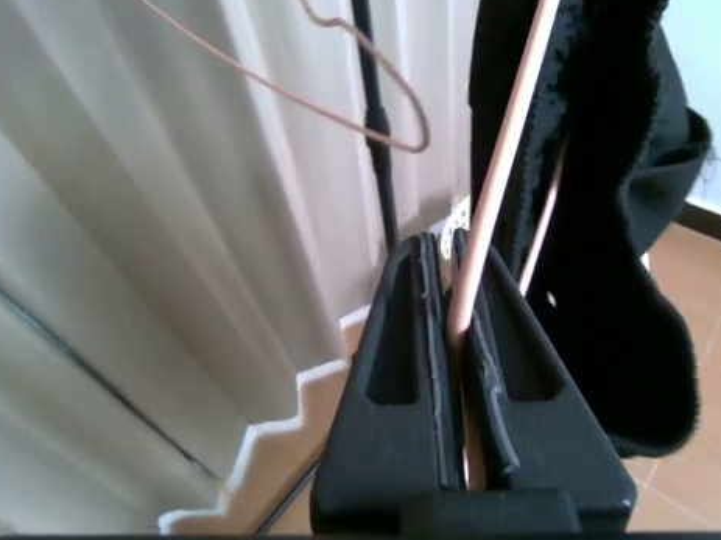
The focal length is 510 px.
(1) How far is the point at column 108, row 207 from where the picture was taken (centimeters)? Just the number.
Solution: 70.9
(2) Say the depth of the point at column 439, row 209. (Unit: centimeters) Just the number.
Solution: 138.4
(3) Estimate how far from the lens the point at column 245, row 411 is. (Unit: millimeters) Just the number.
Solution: 1211
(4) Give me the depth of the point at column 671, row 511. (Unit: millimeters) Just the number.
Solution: 1013
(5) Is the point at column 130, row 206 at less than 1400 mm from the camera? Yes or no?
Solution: Yes.
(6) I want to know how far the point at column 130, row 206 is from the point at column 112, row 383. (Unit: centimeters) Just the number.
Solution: 29.5
